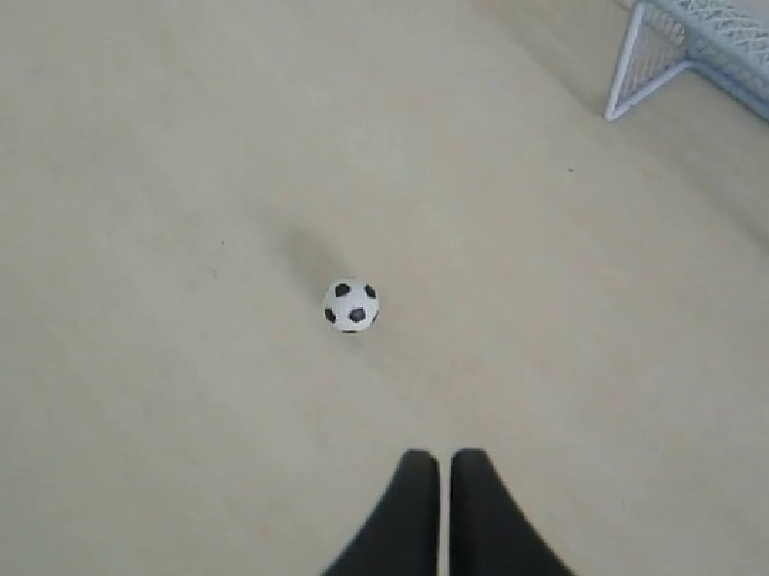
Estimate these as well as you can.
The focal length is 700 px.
Q1. Is the ball leftward or rightward of the gripper?
A1. left

Q2. how far forward must the claw go to be level with the ball
A2. 29.8 cm

